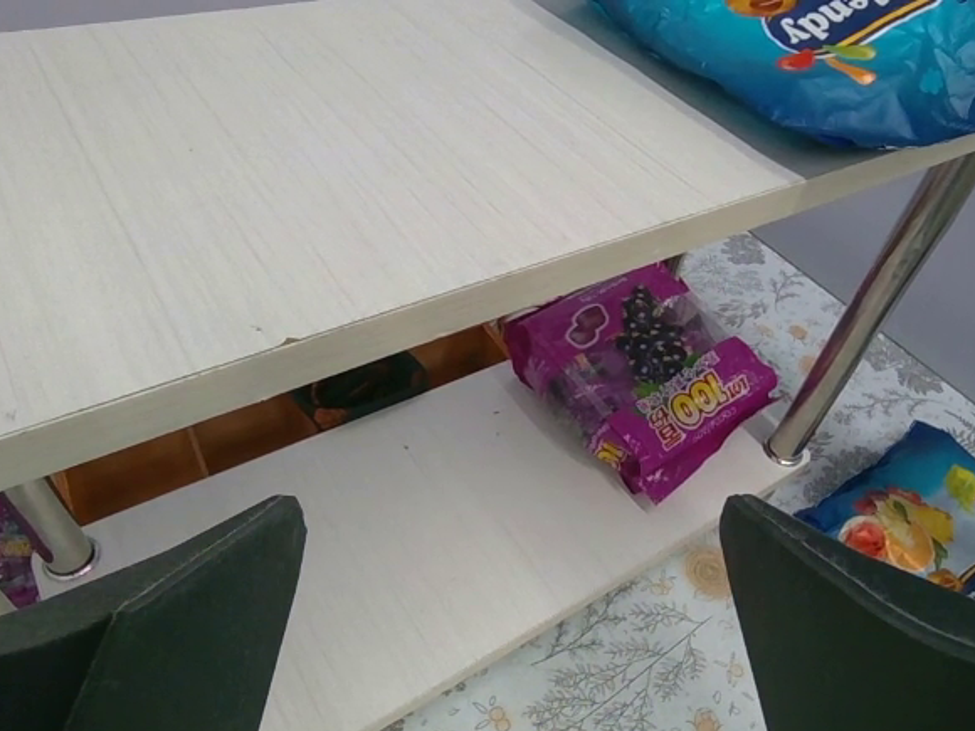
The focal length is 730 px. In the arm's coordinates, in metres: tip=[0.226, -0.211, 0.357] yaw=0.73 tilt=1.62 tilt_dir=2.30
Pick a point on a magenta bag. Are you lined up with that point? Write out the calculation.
Magenta bag: pixel (649, 382)
Going straight down, the gripper lands at: (515, 503)
Offset right in the picture ≈ 0.118 m
Offset up in the picture ≈ 0.270 m
Picture right, in the arm's axes = (cos(yaw), sin(yaw)) = (cos(0.73), sin(0.73)) = (0.745, 0.667)
Picture up, in the arm's axes = (-sin(yaw), cos(yaw)) = (-0.667, 0.745)
Move = offset right * picture right + offset up * picture up = 0.118 * (0.745, 0.667) + 0.270 * (-0.667, 0.745) = (-0.092, 0.280) m
Target = tip + move = (0.226, -0.211) + (-0.092, 0.280) = (0.134, 0.069) m
Length of the move = sqrt((-0.092)^2 + 0.280^2) = 0.295 m
Lined up (within 0.02 m)? 0.295 >= 0.02, so no
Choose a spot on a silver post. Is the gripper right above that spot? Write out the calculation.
Silver post: pixel (922, 236)
Going straight down, the gripper lands at: (515, 503)
Offset right in the picture ≈ 0.232 m
Offset up in the picture ≈ 0.252 m
Picture right, in the arm's axes = (cos(yaw), sin(yaw)) = (cos(0.73), sin(0.73)) = (0.745, 0.667)
Picture up, in the arm's axes = (-sin(yaw), cos(yaw)) = (-0.667, 0.745)
Move = offset right * picture right + offset up * picture up = 0.232 * (0.745, 0.667) + 0.252 * (-0.667, 0.745) = (0.005, 0.342) m
Target = tip + move = (0.226, -0.211) + (0.005, 0.342) = (0.231, 0.131) m
Length of the move = sqrt(0.005^2 + 0.342^2) = 0.342 m
Lined up (within 0.02 m)? 0.342 >= 0.02, so no
